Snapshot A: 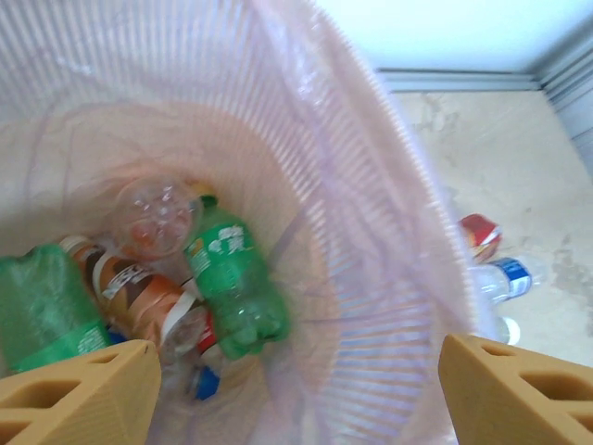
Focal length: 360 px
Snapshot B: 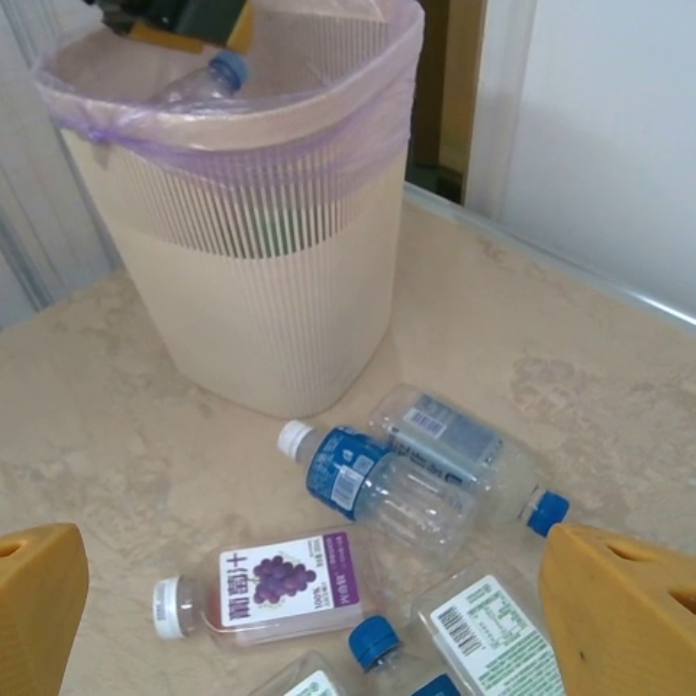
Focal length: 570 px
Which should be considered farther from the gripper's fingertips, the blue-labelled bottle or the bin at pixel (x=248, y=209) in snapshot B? The blue-labelled bottle.
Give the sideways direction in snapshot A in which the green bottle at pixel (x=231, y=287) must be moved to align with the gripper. Right.
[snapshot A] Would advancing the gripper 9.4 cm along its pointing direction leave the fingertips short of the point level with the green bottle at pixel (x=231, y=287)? Yes.
